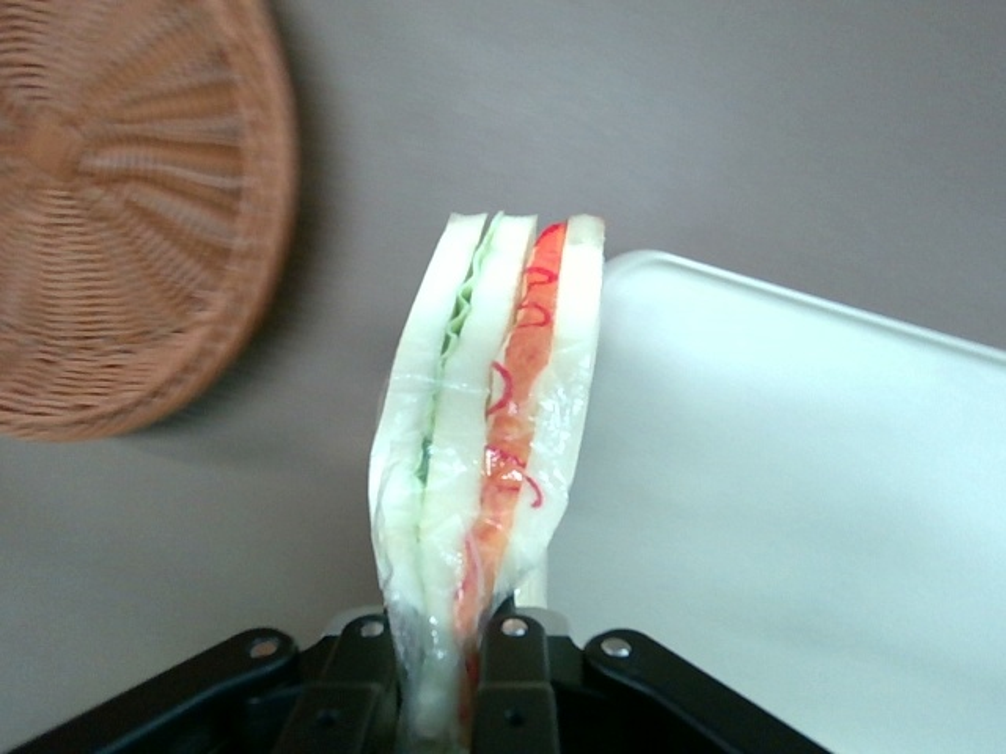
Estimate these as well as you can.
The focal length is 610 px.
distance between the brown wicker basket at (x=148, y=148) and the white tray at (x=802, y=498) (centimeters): 38.9
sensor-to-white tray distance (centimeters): 32.7
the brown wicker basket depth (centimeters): 31.0
